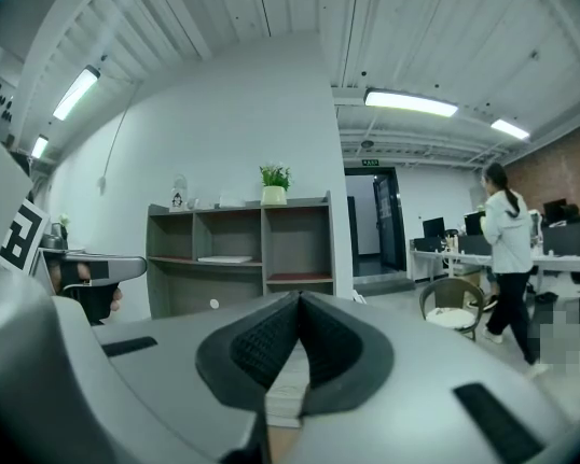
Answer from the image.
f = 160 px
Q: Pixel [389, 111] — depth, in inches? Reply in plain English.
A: The distance from the camera to pixel [389, 111] is 65.8 in.
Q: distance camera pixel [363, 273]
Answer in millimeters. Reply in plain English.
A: The z-distance from the camera to pixel [363, 273] is 3387 mm.
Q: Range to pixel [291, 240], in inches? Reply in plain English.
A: The depth of pixel [291, 240] is 27.2 in.
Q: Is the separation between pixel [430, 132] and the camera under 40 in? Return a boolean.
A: false
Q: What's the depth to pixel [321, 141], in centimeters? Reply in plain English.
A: Relative to the camera, pixel [321, 141] sits at a depth of 70.8 cm.
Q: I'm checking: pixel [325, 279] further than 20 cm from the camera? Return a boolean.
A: true
